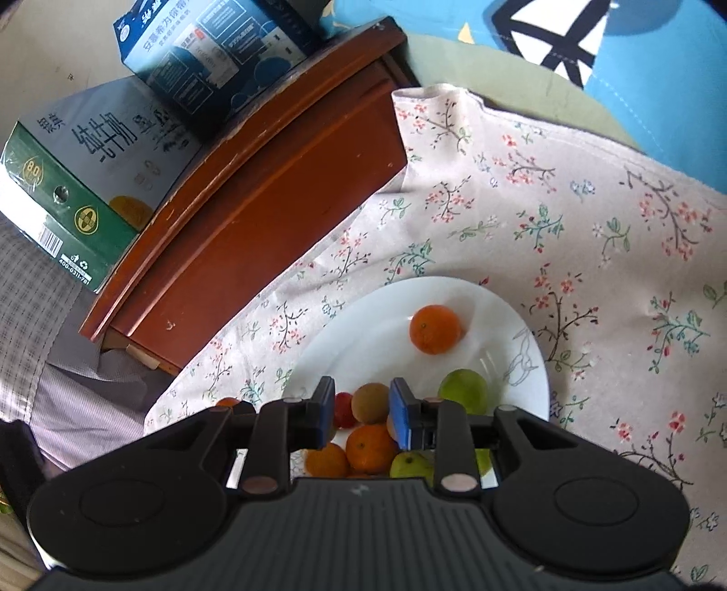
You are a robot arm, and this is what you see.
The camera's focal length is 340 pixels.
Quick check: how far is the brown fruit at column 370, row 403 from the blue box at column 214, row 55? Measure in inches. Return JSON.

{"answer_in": 19.9}

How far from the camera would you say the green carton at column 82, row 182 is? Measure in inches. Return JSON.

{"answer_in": 8.9}

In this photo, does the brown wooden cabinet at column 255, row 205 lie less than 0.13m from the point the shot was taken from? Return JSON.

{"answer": false}

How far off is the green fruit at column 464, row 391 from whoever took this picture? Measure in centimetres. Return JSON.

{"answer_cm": 17.0}

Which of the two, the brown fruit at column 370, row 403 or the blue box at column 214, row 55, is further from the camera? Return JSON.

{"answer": "blue box"}

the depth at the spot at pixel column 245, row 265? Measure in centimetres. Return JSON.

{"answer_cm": 35.7}

